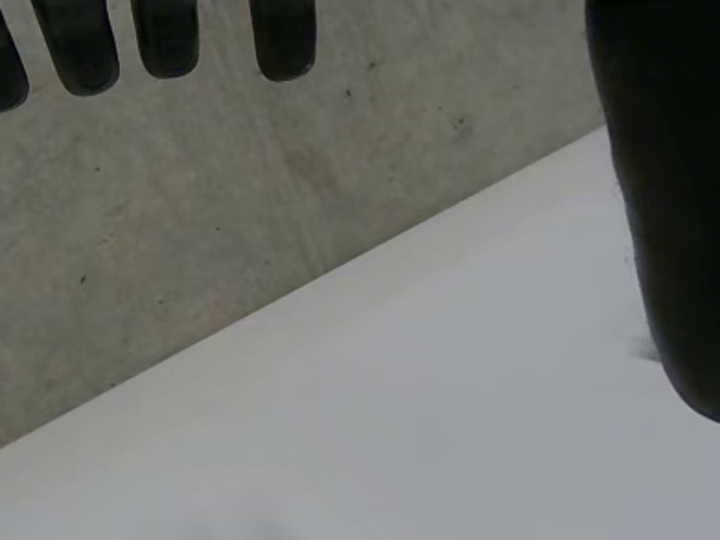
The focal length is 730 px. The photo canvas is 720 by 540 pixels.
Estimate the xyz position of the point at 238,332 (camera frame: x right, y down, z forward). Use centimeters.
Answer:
(-11.0, 5.7, 64.6)

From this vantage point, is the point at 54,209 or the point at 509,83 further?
the point at 509,83

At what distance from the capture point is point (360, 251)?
743 millimetres

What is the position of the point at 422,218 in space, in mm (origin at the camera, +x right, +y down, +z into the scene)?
(65, -54, 774)

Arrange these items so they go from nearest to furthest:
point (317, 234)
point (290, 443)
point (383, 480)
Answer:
point (383, 480)
point (290, 443)
point (317, 234)

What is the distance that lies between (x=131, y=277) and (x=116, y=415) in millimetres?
137

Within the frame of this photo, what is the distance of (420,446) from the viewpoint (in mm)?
353

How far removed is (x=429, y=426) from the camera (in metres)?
0.367

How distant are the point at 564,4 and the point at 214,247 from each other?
0.486 metres

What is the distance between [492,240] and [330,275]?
0.171m

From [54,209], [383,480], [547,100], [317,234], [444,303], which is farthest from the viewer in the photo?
[547,100]

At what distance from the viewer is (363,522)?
31.5cm

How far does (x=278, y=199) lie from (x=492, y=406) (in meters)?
0.390

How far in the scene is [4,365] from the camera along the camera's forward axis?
0.595 meters

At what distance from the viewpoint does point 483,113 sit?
799mm

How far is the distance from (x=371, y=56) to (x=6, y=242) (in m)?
0.389

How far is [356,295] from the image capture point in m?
0.613

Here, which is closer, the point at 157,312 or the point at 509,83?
the point at 157,312

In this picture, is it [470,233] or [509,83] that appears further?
[509,83]

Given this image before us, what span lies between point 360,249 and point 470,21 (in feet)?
0.889

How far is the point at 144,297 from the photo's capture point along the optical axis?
2.120 ft

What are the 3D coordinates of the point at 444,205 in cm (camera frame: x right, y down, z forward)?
(8.9, -6.8, 78.5)

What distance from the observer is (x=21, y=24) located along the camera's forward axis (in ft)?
1.904
